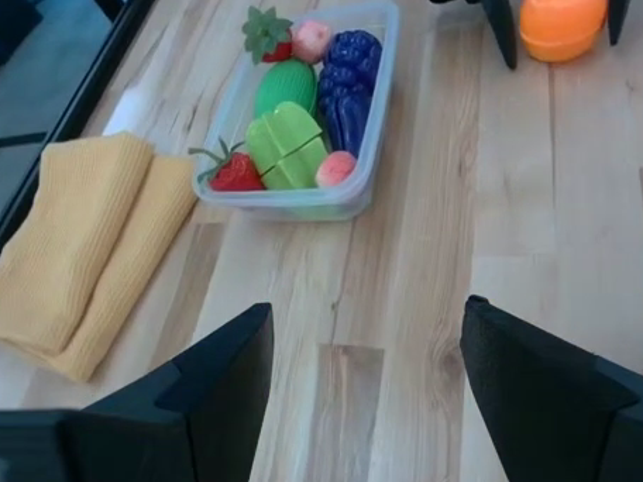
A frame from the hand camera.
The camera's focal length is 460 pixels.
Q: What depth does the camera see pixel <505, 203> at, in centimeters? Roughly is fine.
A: The depth is 27 centimeters.
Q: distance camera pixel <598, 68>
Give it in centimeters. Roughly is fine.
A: I'd estimate 29 centimeters.
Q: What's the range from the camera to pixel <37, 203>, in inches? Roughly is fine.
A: That's 15 inches.
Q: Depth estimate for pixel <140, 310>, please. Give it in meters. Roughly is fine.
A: It's roughly 0.33 meters from the lens.
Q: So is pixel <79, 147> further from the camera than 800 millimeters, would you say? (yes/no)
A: no
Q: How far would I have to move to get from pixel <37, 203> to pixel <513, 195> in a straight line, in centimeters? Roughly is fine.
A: Best guess: 37 centimeters.
